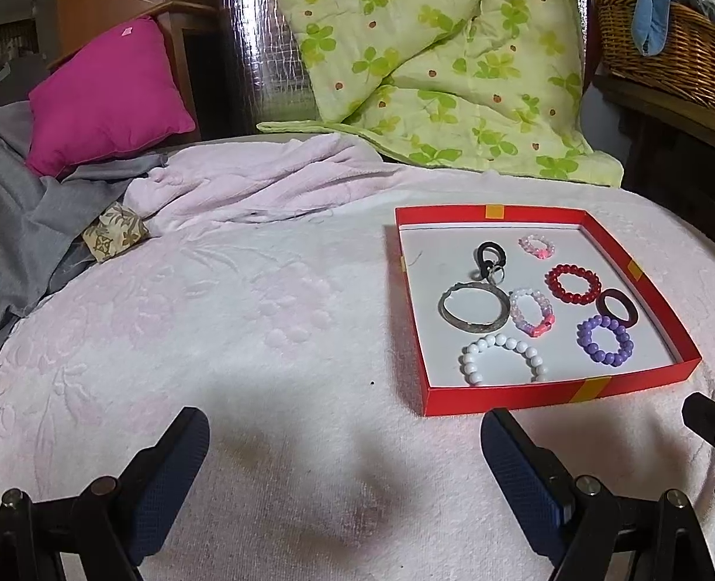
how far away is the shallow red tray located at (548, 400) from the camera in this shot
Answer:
22.0 centimetres from the camera.
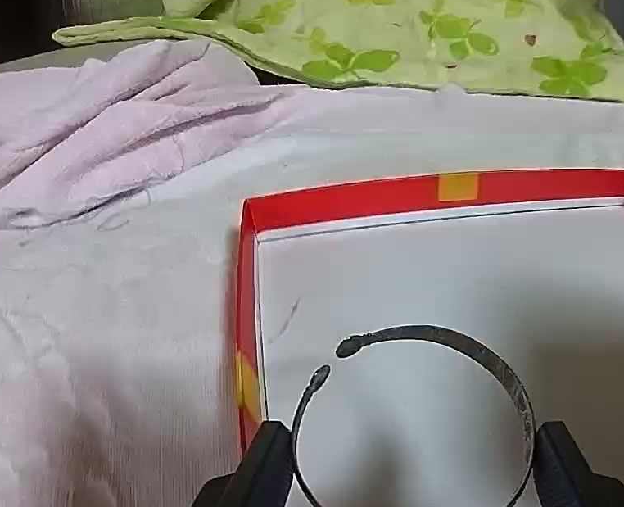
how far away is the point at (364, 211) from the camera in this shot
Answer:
29.4 centimetres from the camera.
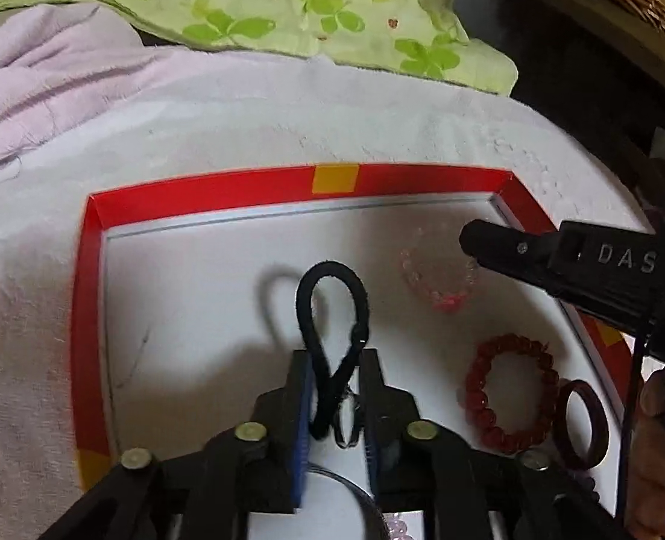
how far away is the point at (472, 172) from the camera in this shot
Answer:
22.7 centimetres from the camera.
